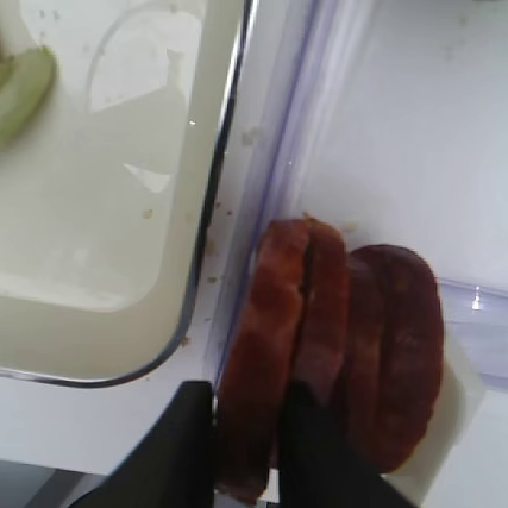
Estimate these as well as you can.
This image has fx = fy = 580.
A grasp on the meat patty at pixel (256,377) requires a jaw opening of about 1 centimeter.
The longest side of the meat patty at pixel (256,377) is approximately 6 centimeters.
